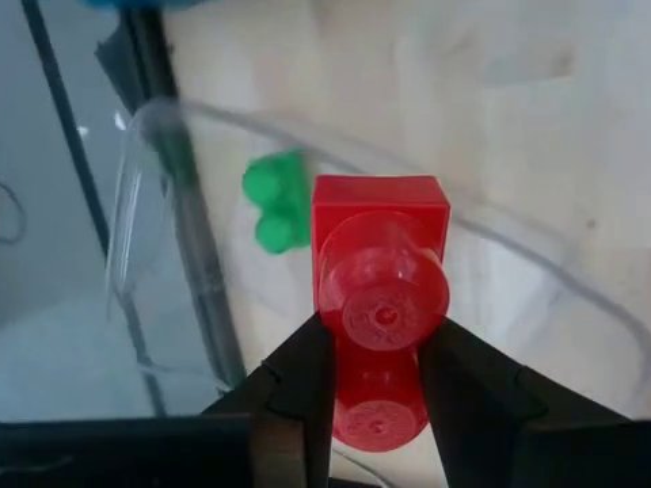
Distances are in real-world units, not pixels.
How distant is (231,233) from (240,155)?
0.202ft

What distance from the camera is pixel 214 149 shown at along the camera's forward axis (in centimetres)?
31.3

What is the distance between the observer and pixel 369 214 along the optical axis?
0.315ft

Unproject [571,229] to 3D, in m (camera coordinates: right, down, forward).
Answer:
(0.144, -0.008, 0.252)

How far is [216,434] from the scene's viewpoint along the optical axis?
3.5 cm

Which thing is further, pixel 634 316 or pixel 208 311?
pixel 208 311

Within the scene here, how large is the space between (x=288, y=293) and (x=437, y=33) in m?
0.203

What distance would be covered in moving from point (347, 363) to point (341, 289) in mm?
18

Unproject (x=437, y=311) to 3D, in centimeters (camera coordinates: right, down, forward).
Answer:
(2.2, 1.3, 8.5)

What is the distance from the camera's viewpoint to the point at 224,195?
32.4cm

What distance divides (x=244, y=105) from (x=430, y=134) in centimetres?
12.4

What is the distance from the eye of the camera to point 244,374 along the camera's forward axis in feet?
1.267

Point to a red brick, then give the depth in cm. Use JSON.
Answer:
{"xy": [380, 290], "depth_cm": 8.2}

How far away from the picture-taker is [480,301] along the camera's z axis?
0.286 meters

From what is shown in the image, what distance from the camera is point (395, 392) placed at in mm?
92

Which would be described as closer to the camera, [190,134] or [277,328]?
[190,134]

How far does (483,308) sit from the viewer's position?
288 millimetres

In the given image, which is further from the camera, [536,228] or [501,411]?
[536,228]
